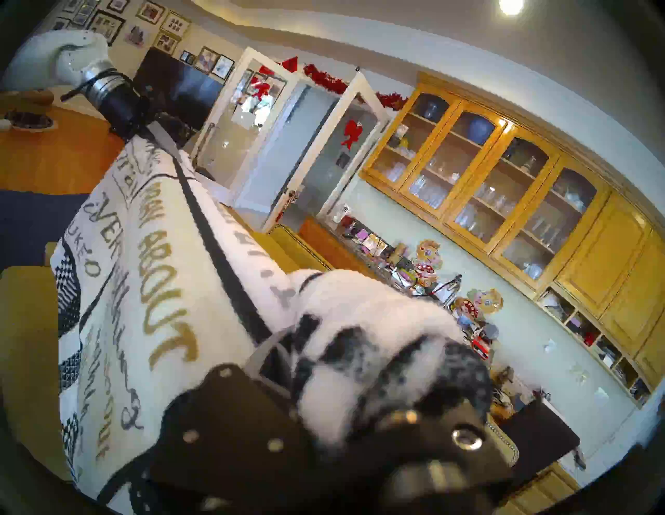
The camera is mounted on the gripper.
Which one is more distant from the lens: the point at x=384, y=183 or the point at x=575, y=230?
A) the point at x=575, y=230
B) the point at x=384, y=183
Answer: B
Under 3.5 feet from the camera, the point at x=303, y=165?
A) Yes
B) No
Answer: B
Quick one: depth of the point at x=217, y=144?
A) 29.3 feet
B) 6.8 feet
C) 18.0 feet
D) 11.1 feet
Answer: D
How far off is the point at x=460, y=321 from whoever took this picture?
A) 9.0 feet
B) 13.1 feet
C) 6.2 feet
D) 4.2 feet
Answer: C
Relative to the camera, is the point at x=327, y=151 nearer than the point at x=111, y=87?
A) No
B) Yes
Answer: A
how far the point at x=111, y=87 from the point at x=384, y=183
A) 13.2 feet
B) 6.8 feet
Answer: B
